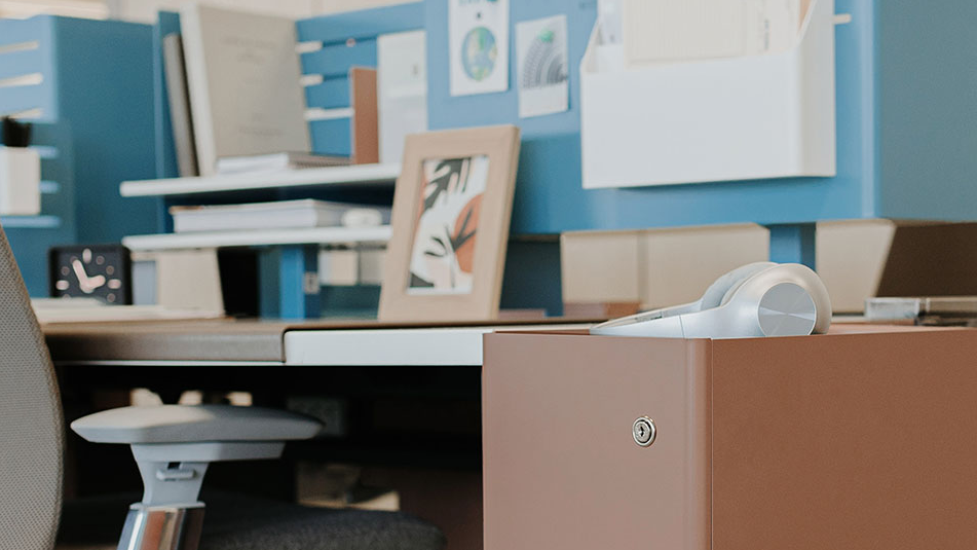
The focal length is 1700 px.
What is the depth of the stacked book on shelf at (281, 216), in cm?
254.5
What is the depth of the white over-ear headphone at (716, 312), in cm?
133.3
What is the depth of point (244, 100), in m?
2.980
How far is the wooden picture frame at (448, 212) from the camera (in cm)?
217.2
